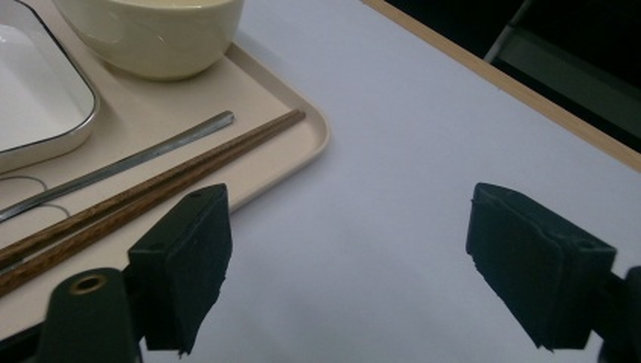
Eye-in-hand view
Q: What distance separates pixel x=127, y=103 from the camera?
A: The camera is 21.3 centimeters from pixel x=127, y=103.
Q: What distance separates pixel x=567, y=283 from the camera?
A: The camera is 6.4 centimeters from pixel x=567, y=283.
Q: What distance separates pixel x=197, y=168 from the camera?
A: The camera is 18.9 centimeters from pixel x=197, y=168.
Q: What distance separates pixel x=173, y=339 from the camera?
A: The camera is 6.7 centimeters from pixel x=173, y=339.
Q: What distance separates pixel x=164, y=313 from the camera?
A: The camera is 6.6 centimeters from pixel x=164, y=313.
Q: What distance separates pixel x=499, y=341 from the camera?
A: The camera is 17.6 centimeters from pixel x=499, y=341.
